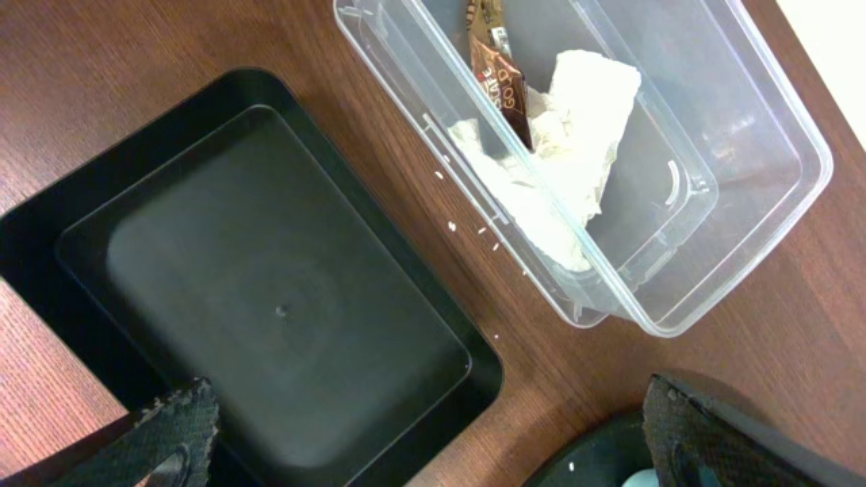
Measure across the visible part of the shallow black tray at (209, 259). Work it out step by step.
Actual size: about 19.3 cm
Edges: (130, 408), (379, 210)
Size in pixels = sqrt((379 - 130)^2 + (408 - 210)^2) = 318 px
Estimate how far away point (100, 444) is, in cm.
6.5
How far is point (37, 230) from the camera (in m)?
0.26
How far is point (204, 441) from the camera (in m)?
0.09
